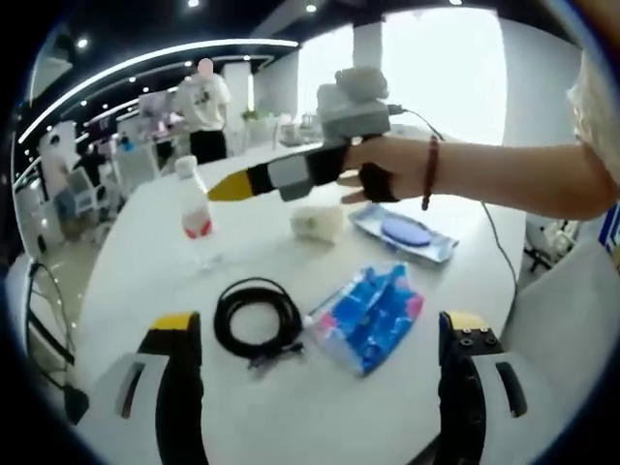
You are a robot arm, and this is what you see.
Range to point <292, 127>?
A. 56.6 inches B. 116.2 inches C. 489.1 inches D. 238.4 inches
B
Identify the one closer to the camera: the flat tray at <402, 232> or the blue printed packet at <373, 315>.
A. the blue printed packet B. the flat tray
A
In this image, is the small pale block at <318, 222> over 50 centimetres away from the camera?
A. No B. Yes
A
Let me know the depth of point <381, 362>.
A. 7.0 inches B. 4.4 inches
A
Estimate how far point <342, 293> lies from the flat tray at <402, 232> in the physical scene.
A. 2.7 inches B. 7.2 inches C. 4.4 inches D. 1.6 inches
B
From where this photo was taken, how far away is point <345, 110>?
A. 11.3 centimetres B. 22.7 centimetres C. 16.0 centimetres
C
